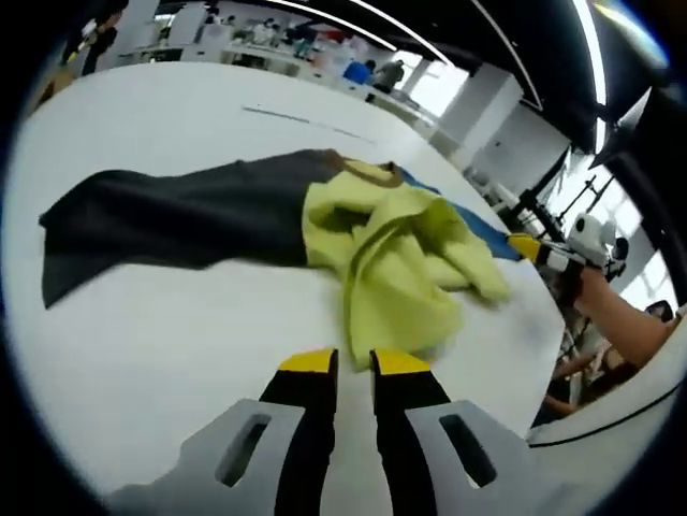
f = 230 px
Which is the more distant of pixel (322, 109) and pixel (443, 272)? Pixel (322, 109).
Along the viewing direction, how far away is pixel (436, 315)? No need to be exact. 6 in.
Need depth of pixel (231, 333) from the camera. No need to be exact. 4 in.
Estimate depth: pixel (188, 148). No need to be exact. 7 in.
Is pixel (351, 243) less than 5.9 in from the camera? Nope.
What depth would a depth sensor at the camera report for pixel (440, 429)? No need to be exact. 2 in.
